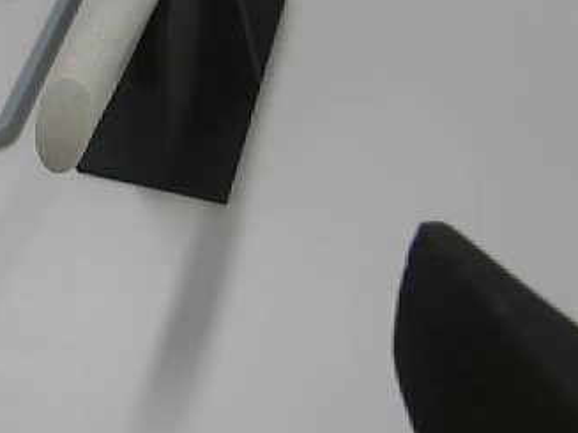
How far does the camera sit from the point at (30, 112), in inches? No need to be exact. 17 in.
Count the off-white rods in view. Just one
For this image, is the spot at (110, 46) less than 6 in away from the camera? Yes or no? No.
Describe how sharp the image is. Slightly blurry and low resolution
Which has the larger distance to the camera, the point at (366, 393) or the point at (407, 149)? The point at (407, 149).
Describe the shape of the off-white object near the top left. It is a long, round rod like a cylinder.
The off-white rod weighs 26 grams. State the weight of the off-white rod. 26 grams
